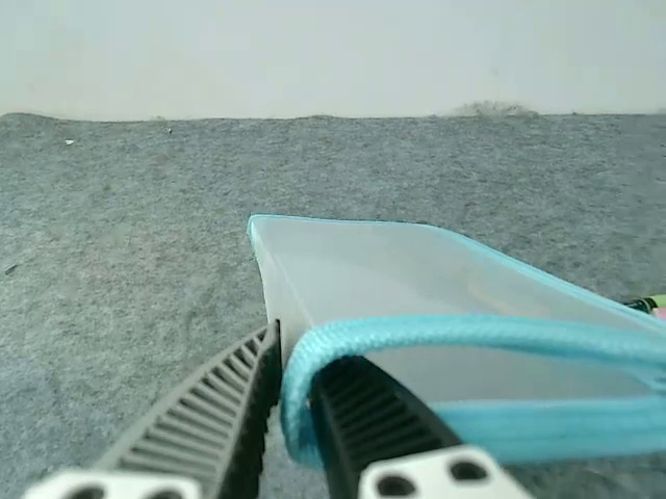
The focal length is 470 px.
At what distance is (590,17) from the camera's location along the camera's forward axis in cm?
38.1

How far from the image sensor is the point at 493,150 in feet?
1.315

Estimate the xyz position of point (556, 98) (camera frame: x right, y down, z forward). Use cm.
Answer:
(20.4, -13.8, 42.8)

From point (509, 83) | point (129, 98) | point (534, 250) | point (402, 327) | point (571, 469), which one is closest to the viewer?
point (402, 327)

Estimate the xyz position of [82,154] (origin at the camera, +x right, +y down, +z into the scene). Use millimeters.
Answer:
(-240, -93, 456)

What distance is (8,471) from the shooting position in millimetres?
223

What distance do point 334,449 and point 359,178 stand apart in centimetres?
31.5

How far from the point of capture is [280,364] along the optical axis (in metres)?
0.126

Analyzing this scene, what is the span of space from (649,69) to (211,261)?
1.300ft

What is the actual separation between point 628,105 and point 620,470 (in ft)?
1.132

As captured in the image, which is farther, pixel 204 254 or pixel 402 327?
pixel 204 254

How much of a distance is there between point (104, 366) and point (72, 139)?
0.309m

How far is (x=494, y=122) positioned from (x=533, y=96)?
0.132 feet

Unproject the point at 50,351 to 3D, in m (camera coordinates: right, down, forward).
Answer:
(-0.165, 0.060, 0.277)

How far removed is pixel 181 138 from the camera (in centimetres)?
46.2

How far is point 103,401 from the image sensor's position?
0.249 meters

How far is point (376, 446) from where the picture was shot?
0.085 metres

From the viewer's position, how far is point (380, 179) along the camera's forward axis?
0.384 m

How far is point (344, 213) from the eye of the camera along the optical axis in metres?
0.354

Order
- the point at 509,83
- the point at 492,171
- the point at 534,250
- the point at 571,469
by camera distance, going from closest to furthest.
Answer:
the point at 571,469
the point at 534,250
the point at 492,171
the point at 509,83

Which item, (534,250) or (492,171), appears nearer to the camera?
(534,250)

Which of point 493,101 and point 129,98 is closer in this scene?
point 493,101

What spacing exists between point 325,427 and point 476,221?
0.265 metres
